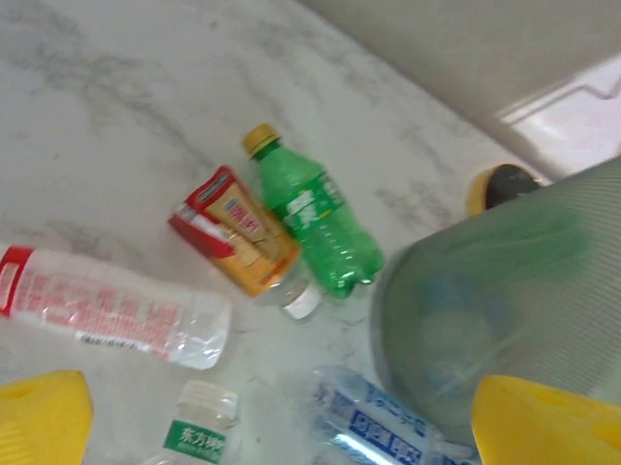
To get the green bottle at x=312, y=215 onto the bin at x=521, y=297, is the required image direction down or up?
Down.
If the green bottle at x=312, y=215 stays put, which way does the bin at x=521, y=297 go to reach it, right or left?
Left.
